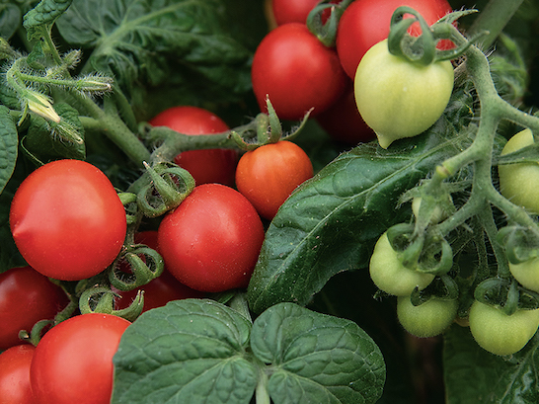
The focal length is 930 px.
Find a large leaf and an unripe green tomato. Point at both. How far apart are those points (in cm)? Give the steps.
Large leaf: at (337, 215), depth ≈ 25.2 cm
Unripe green tomato: at (400, 93), depth ≈ 23.3 cm
Gap across the image ≈ 3.6 cm
Depth gap = 25.2 - 23.3 = 1.9 cm
Total distance = √(gap across the image² + depth gap²) = √(3.6² + 1.9²) = 4.1 cm
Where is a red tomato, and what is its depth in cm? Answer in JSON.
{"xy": [68, 220], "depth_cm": 24.5}
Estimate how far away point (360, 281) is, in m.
0.33
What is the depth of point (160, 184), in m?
0.27
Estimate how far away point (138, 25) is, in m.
0.33
